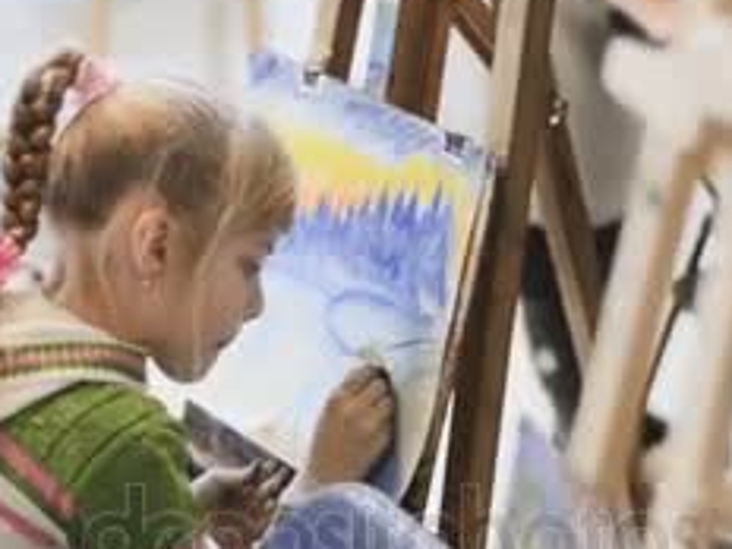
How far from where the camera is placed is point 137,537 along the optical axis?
52.2 inches

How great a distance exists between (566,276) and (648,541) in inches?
33.2

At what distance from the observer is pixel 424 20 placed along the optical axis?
164 cm

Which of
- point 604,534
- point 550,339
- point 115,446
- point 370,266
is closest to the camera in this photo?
point 604,534

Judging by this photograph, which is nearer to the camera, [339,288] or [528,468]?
[528,468]

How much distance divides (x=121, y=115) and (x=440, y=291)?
30 cm

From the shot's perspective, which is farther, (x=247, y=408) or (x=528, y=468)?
(x=247, y=408)

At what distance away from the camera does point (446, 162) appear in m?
1.55

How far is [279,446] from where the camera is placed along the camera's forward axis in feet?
5.54

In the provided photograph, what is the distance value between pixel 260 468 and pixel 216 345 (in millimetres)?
240

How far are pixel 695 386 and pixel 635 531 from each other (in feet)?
0.38

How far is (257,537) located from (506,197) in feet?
1.14

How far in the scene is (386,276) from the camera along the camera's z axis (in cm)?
161

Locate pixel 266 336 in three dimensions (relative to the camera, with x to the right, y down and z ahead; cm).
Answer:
(-9, 5, 174)

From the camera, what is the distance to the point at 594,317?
1.70 meters

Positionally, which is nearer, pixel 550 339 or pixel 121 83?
pixel 121 83

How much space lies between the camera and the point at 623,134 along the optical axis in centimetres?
247

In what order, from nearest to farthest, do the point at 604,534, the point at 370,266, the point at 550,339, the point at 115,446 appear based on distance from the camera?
the point at 604,534
the point at 115,446
the point at 370,266
the point at 550,339

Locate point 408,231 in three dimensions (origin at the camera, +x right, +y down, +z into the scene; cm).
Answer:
(3, -3, 158)

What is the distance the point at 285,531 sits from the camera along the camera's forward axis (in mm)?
1338

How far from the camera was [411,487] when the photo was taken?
156 cm

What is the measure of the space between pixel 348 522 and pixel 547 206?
0.47 meters

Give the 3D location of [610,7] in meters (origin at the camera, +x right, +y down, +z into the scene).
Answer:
(0.29, -0.31, 2.36)
